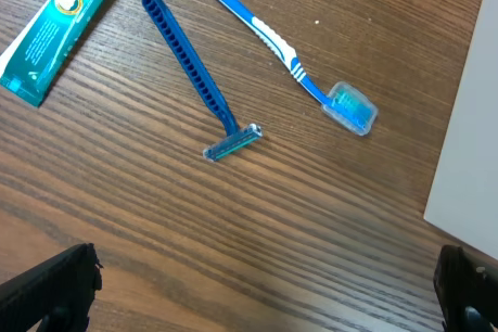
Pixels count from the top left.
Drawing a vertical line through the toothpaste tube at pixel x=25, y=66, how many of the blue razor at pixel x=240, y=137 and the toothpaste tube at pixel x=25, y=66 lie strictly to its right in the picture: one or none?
one
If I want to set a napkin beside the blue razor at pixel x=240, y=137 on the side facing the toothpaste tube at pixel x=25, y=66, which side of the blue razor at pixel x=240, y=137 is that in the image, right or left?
left
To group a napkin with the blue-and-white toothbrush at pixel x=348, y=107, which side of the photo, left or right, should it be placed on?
right
